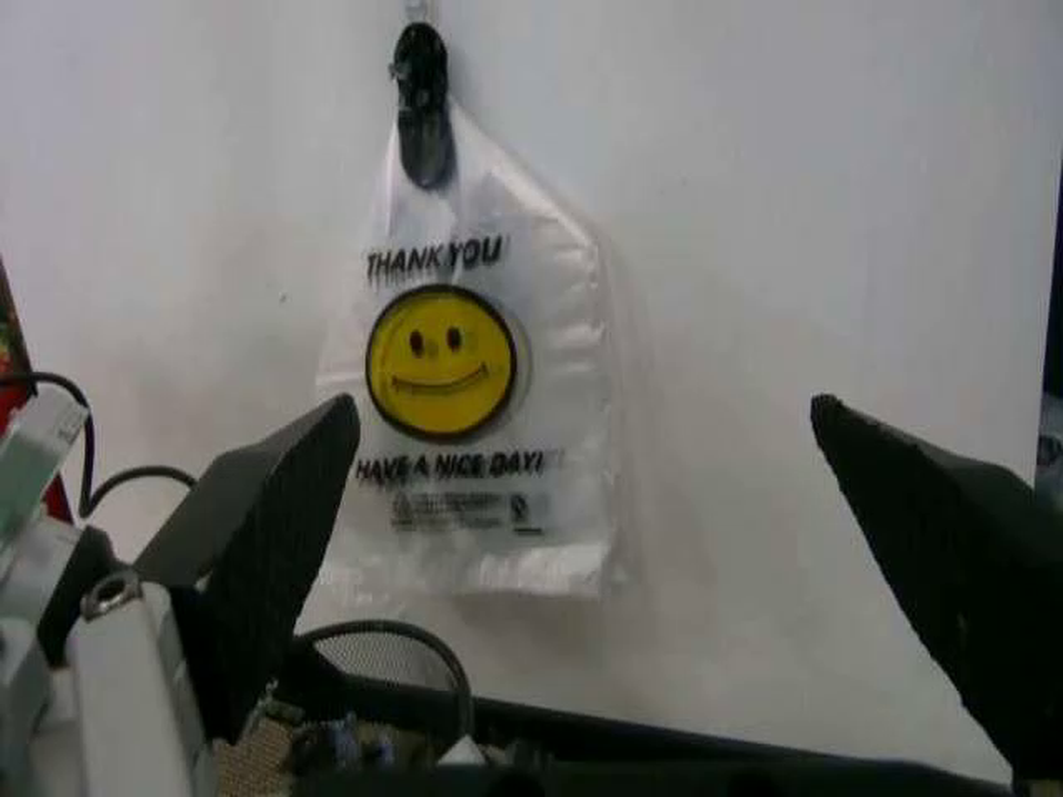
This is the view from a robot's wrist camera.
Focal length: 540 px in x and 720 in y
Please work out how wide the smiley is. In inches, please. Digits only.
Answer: 6.2
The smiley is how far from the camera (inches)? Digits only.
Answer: 21.2
